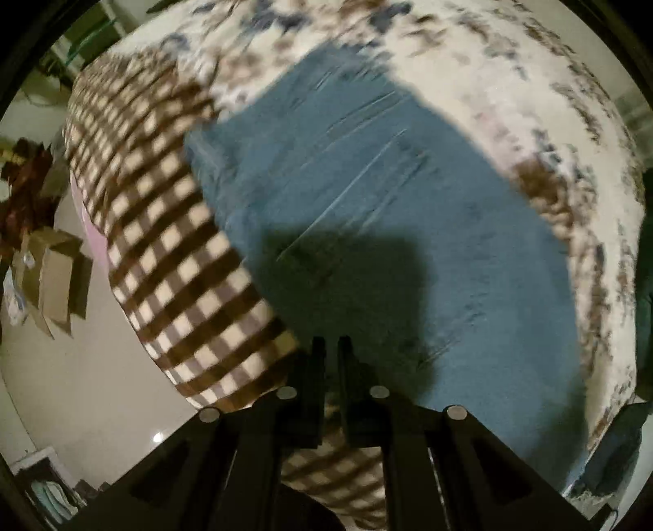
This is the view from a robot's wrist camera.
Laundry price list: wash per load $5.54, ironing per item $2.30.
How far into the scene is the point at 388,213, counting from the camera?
~15.9 cm
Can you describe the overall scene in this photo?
A dark two-fingered gripper reaches over a piece of blue fabric, casting a shadow on it. The fabric lies on a rounded surface covered with patterned cloth, part checked and part blotchy cream and brown. A pale floor with an open cardboard box and other clutter is visible to the left.
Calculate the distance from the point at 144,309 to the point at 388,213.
~19.0 cm
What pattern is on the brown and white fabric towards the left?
Checked (gingham)
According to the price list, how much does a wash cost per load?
A wash costs $5.54 per load.
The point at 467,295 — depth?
~16.0 cm
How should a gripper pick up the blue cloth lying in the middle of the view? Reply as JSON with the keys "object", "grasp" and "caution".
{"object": "blue cloth", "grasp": "pinch a fold or an edge between the fingertips and lift slowly", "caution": "avoid catching the fabric underneath"}
